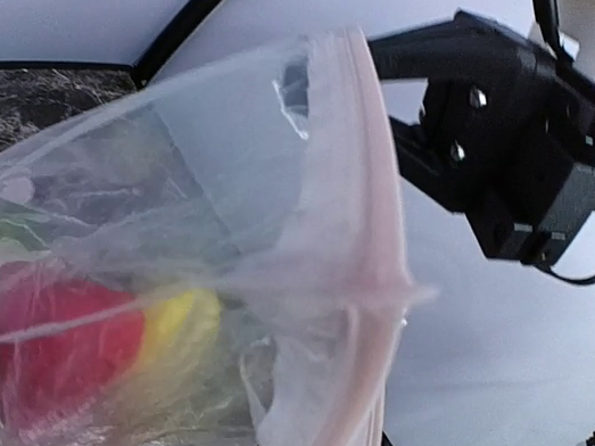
The distance from the camera to the spot at <246, 33> is 54.9 cm.
The estimated distance from the spot at <246, 33> to the spot at <418, 305> is 47.7 cm.
Along the camera's viewing axis, the spot at <562, 445> is 47.3 cm out.
The spot at <551, 409> is at a depth of 47.3 cm.
